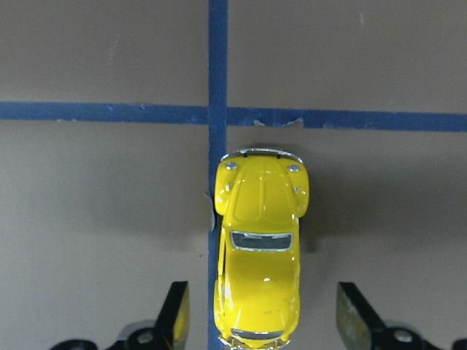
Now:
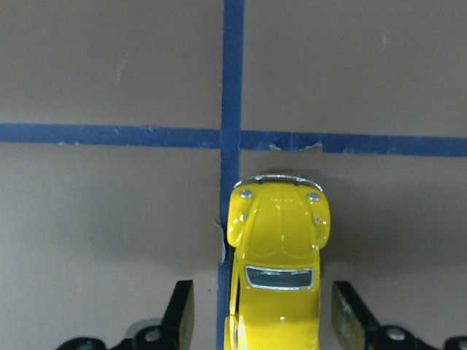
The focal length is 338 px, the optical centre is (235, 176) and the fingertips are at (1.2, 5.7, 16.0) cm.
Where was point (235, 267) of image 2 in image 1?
[222, 233]
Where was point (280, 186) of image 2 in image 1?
[263, 159]
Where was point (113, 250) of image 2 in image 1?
[111, 221]
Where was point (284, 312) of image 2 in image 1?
[266, 272]
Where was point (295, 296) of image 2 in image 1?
[275, 257]
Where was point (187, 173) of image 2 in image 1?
[178, 147]
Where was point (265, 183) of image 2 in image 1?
[249, 156]
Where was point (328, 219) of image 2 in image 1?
[307, 189]
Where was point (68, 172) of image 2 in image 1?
[67, 147]
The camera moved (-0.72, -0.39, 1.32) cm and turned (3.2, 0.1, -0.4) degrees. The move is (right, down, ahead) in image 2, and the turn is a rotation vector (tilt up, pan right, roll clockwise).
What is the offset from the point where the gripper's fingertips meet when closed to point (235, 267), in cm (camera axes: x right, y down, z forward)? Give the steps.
Same point in image 1: (222, 233)
Lens distortion: small
With the camera's turn undone = (222, 233) rotated by (-3.2, -0.1, 0.4) degrees = (221, 253)
Parallax in x = 221 - 235 = -14 px
Pixels from centre = 221 - 235 = -14 px
Depth = (focal length × move right - pixels from centre × move ahead) / parallax = (338 × (-0.72) - (-14) × 1.32) / (-14) = (-243.36 - (-18.48)) / (-14) = -224.88 / (-14) = 16.1 cm
Right of the camera = (x - centre x) × depth / focal length = (235 - 235) × 16.1 / 338 = 0.0 cm
Down from the camera = (y - centre y) × depth / focal length = (267 - 176) × 16.1 / 338 = 4.3 cm
Offset = (right, down, depth) - fingertips = (0.0, 4.3, 16.1) - (1.2, 5.7, 16.0) = (-1.2, -1.4, 0.1) cm
Would closing now pinch that exact spot? maybe
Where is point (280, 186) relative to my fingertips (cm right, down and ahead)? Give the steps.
Same point in image 1: (263, 159)
Lens distortion: small
With the camera's turn undone = (263, 159) rotated by (-3.2, -0.1, 0.4) degrees = (262, 178)
Parallax in x = 262 - 280 = -18 px
Pixels from centre = 262 - 235 = 27 px
Depth = (focal length × move right - pixels from centre × move ahead) / parallax = (338 × (-0.72) - 27 × 1.32) / (-18) = (-243.36 - 35.64) / (-18) = -279 / (-18) = 15.5 cm
Right of the camera = (x - centre x) × depth / focal length = (280 - 235) × 15.5 / 338 = 2.1 cm
Down from the camera = (y - centre y) × depth / focal length = (186 - 176) × 15.5 / 338 = 0.5 cm
Offset = (right, down, depth) - fingertips = (2.1, 0.5, 15.5) - (1.2, 5.7, 16.0) = (0.9, -5.2, -0.5) cm
Would closing now pinch that exact spot? no
